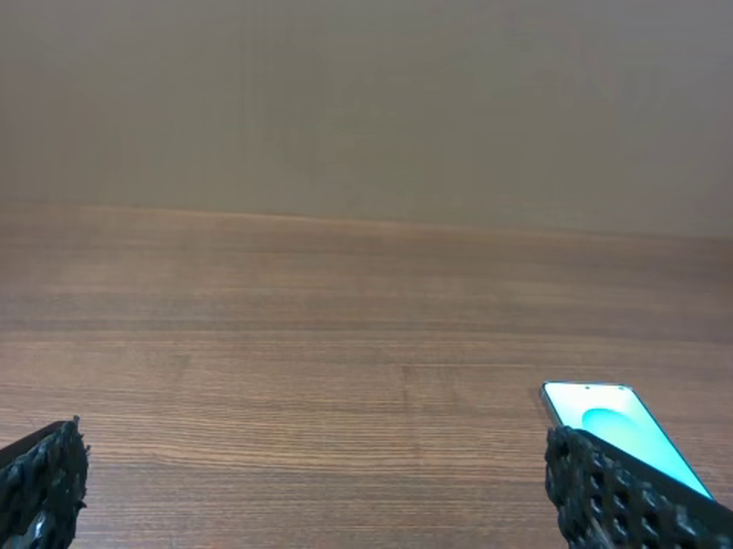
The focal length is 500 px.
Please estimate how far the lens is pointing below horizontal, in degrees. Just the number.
29
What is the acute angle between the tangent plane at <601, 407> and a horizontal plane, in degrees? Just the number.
2
